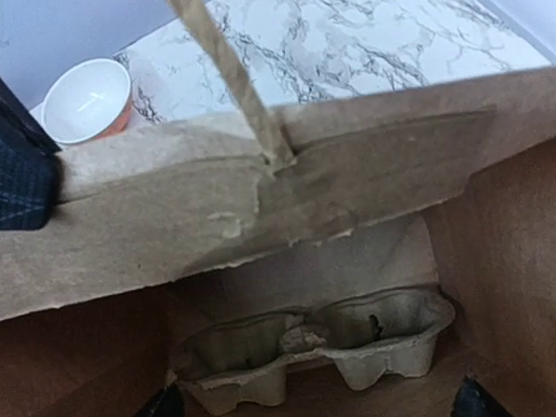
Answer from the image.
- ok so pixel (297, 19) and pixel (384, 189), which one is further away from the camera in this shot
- Pixel (297, 19)
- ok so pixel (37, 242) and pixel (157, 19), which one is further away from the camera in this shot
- Pixel (157, 19)
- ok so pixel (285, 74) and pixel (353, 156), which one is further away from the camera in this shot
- Pixel (285, 74)
